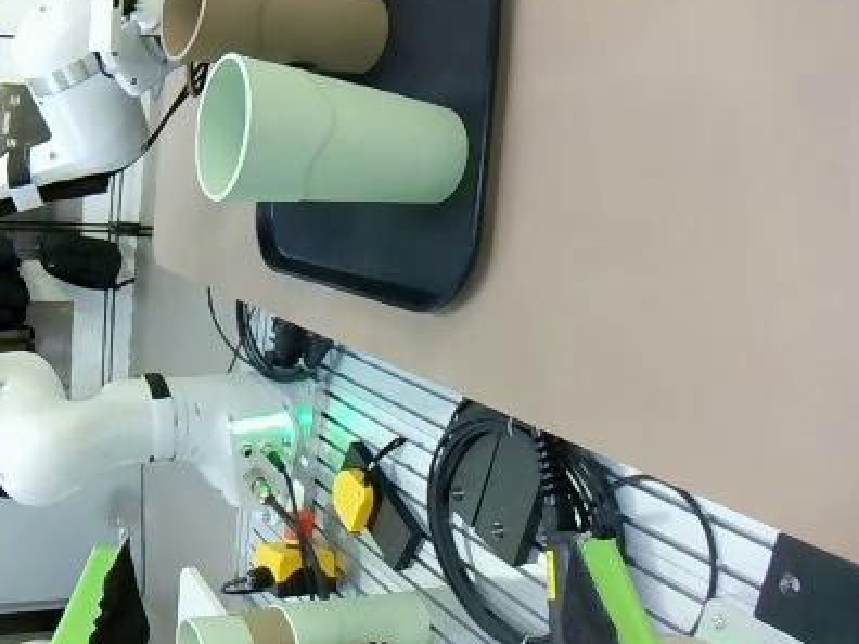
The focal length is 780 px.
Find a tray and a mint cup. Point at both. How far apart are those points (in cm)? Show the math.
Tray: at (404, 256), depth ≈ 56.3 cm
Mint cup: at (283, 133), depth ≈ 42.0 cm
Difference in the image plane ≈ 9.6 cm
Depth difference = 56.3 - 42.0 = 14.3 cm
Straight-line distance = √(difference in the image plane² + depth difference²) = √(9.6² + 14.3²) = 17.2 cm
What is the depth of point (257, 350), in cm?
104.6
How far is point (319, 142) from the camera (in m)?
0.437
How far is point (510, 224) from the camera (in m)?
0.463
